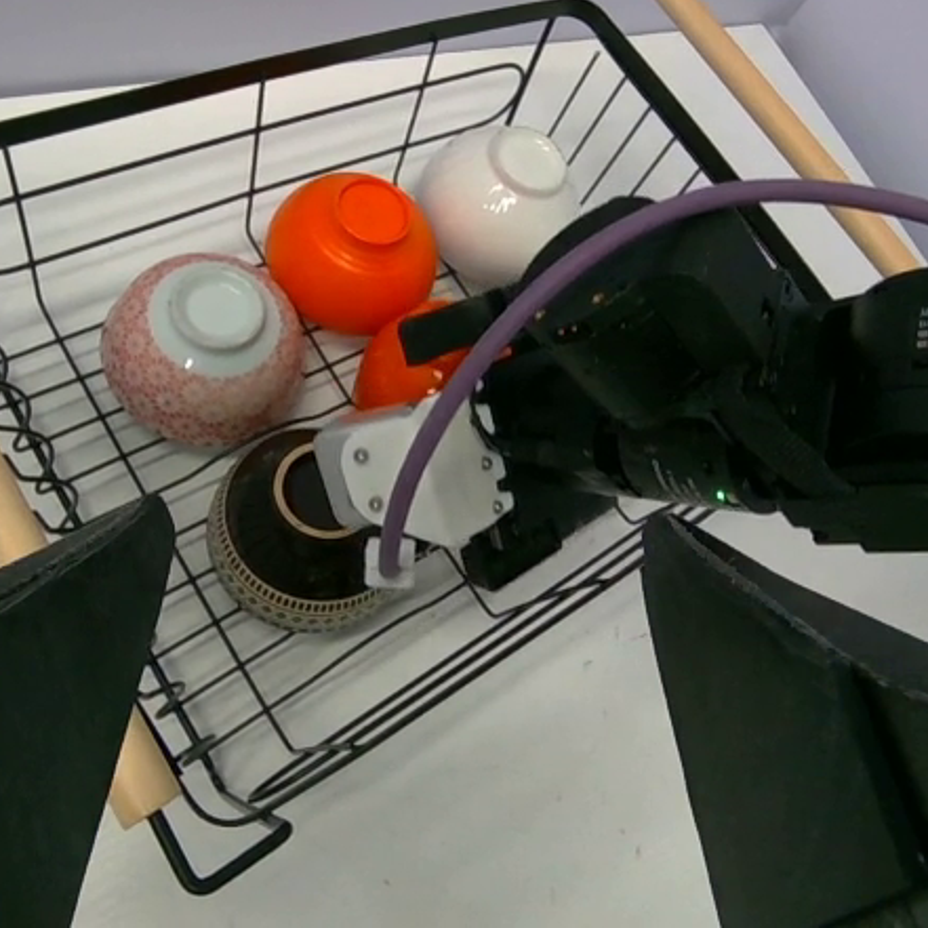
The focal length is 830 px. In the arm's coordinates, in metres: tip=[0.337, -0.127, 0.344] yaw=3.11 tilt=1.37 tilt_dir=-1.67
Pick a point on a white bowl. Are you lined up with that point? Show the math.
White bowl: at (493, 192)
Going straight down, the gripper lands at: (236, 731)
Gap right in the picture ~ 0.115 m
Gap up in the picture ~ 0.325 m
Picture right, in the arm's axes = (cos(yaw), sin(yaw)) = (cos(3.11), sin(3.11)) = (-1.000, 0.032)
Picture up, in the arm's axes = (-sin(yaw), cos(yaw)) = (-0.032, -1.000)
Move = gap right * picture right + gap up * picture up = 0.115 * (-1.000, 0.032) + 0.325 * (-0.032, -1.000) = (-0.125, -0.321) m
Goal = tip + move = (0.337, -0.127) + (-0.125, -0.321) = (0.212, -0.448) m
Length of the move = sqrt((-0.125)**2 + (-0.321)**2) = 0.344 m
Lined up (within 0.02 m)? 0.344 >= 0.02, so no
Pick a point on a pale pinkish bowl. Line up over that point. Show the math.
Pale pinkish bowl: at (203, 339)
Going straight down, the gripper lands at: (236, 731)
Gap right in the picture ~ -0.047 m
Gap up in the picture ~ 0.183 m
Picture right, in the arm's axes = (cos(yaw), sin(yaw)) = (cos(3.11), sin(3.11)) = (-1.000, 0.032)
Picture up, in the arm's axes = (-sin(yaw), cos(yaw)) = (-0.032, -1.000)
Move = gap right * picture right + gap up * picture up = -0.047 * (-1.000, 0.032) + 0.183 * (-0.032, -1.000) = (0.041, -0.185) m
Goal = tip + move = (0.337, -0.127) + (0.041, -0.185) = (0.378, -0.312) m
Length of the move = sqrt(0.041**2 + (-0.185)**2) = 0.189 m
Already lined up (within 0.02 m)? 0.189 >= 0.02, so no
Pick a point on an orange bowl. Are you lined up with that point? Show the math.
Orange bowl: at (348, 238)
Going straight down, the gripper lands at: (236, 731)
Gap right in the picture ~ 0.025 m
Gap up in the picture ~ 0.267 m
Picture right, in the arm's axes = (cos(yaw), sin(yaw)) = (cos(3.11), sin(3.11)) = (-1.000, 0.032)
Picture up, in the arm's axes = (-sin(yaw), cos(yaw)) = (-0.032, -1.000)
Move = gap right * picture right + gap up * picture up = 0.025 * (-1.000, 0.032) + 0.267 * (-0.032, -1.000) = (-0.034, -0.266) m
Goal = tip + move = (0.337, -0.127) + (-0.034, -0.266) = (0.303, -0.393) m
Length of the move = sqrt((-0.034)**2 + (-0.266)**2) = 0.268 m
Lined up (within 0.02 m)? 0.268 >= 0.02, so no
